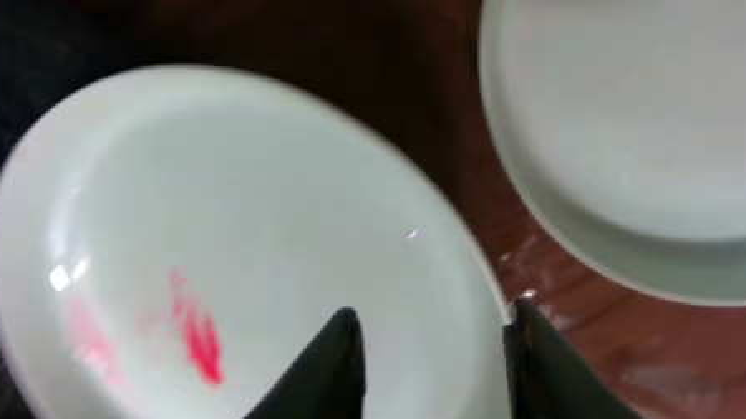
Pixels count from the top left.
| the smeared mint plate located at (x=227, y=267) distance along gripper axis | 9.1 centimeters |
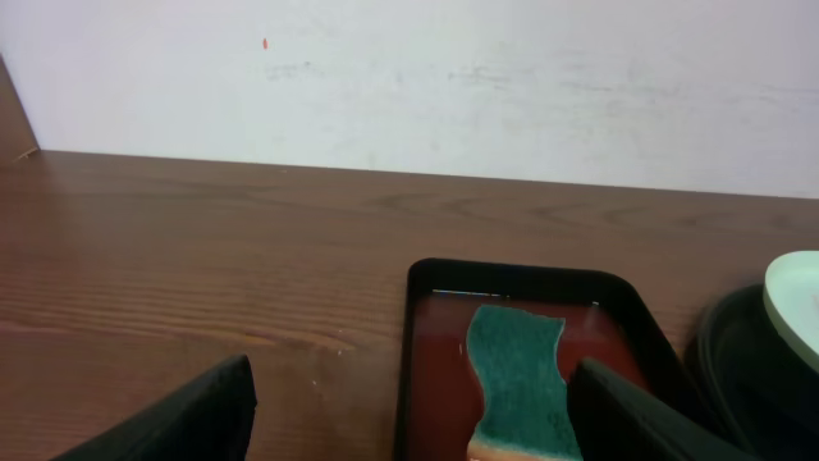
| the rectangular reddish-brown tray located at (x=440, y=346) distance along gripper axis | 17.7 centimeters |
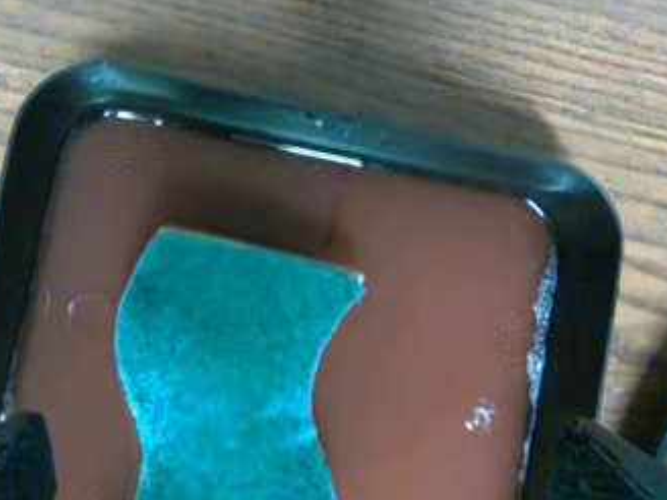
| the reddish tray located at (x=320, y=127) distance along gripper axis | 13.2 centimeters |
